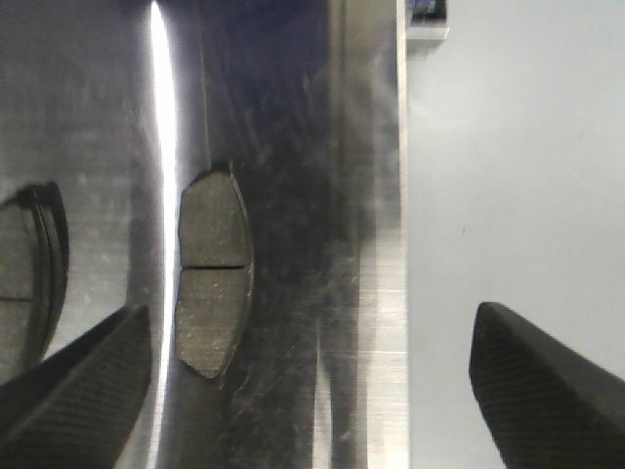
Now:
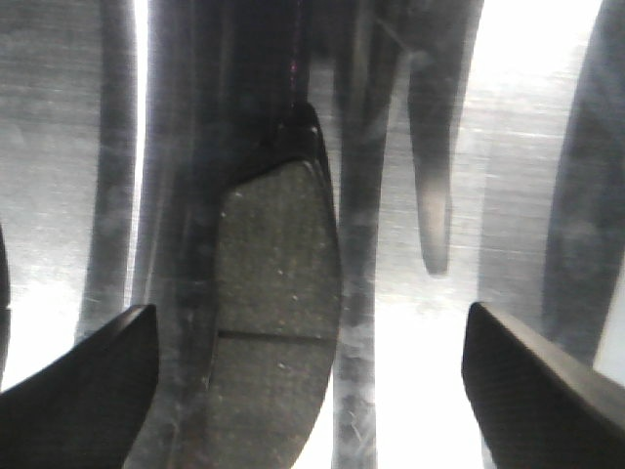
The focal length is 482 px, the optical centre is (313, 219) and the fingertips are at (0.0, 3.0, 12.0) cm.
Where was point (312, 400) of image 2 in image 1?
[233, 305]
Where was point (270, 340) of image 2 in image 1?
[208, 269]
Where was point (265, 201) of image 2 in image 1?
[202, 193]
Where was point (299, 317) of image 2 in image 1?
[223, 254]
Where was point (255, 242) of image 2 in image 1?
[198, 214]
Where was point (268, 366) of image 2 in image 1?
[208, 286]
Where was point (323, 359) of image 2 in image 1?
[238, 278]
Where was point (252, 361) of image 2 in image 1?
[199, 283]
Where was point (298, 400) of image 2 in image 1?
[226, 306]
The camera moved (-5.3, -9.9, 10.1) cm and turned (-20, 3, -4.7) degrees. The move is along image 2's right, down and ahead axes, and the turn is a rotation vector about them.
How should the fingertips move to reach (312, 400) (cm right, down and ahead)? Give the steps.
Match in image 1: (233, 305)
Lens distortion: small
Corrected for the turn = (233, 305) rotated by (20, -3, 4.7) degrees = (207, 127)
Shift in y = 127 - 400 = -273 px
Pixels from centre = 127 - 219 = -92 px
Depth = (focal length · move down - pixels from centre · move ahead) / shift = (482 · (-9.9) - (-92) · 10.1) / (-273) = (-4771.8 - (-929.2)) / (-273) = -3842.6 / (-273) = 14.1 cm
Right of the camera = (x - centre x) · depth / focal length = (312 - 313) · 14.1 / 482 = 0.0 cm
Down from the camera = (y - centre y) · depth / focal length = (400 - 219) · 14.1 / 482 = 5.3 cm
Offset = (right, down, depth) - fingertips = (0.0, 5.3, 14.1) - (0.0, 3.0, 12.0) = (0.0, 2.3, 2.1) cm
Between the fingers? no
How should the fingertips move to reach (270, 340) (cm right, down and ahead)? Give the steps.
Match in image 1: (208, 269)
Lens distortion: small
Corrected for the turn = (208, 269) rotated by (20, -3, 4.7) degrees = (181, 87)
Shift in y = 87 - 340 = -253 px
Pixels from centre = 87 - 219 = -132 px
Depth = (focal length · move down - pixels from centre · move ahead) / shift = (482 · (-9.9) - (-132) · 10.1) / (-253) = (-4771.8 - (-1333.2)) / (-253) = -3438.6 / (-253) = 13.6 cm
Right of the camera = (x - centre x) · depth / focal length = (270 - 313) · 13.6 / 482 = -1.2 cm
Down from the camera = (y - centre y) · depth / focal length = (340 - 219) · 13.6 / 482 = 3.4 cm
Offset = (right, down, depth) - fingertips = (-1.2, 3.4, 13.6) - (0.0, 3.0, 12.0) = (-1.2, 0.4, 1.6) cm
Between the fingers? maybe
